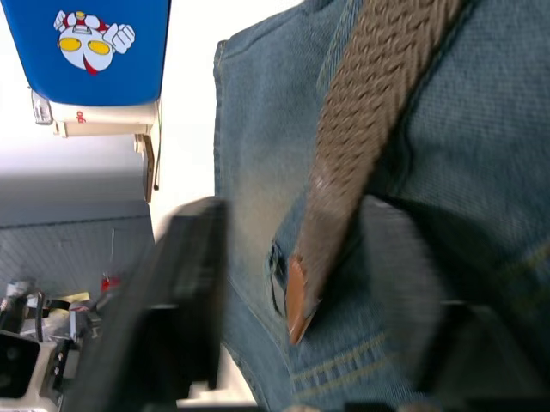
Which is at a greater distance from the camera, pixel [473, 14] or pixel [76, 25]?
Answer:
Pixel [76, 25]
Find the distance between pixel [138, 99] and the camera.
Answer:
Around 600 mm
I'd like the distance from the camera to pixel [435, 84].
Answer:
Around 84 mm
